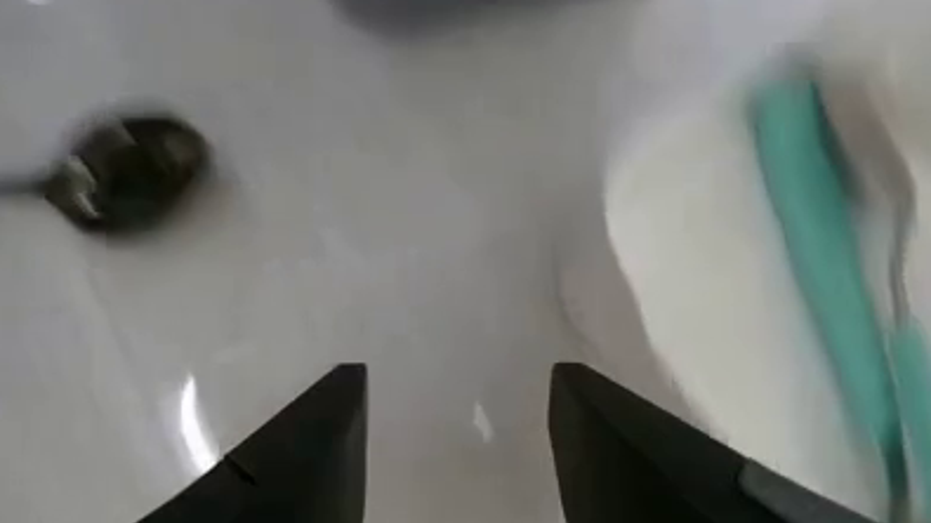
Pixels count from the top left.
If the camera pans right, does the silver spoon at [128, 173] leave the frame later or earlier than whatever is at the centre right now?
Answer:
earlier
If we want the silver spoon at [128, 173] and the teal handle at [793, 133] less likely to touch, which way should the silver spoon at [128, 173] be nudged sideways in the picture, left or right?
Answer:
left
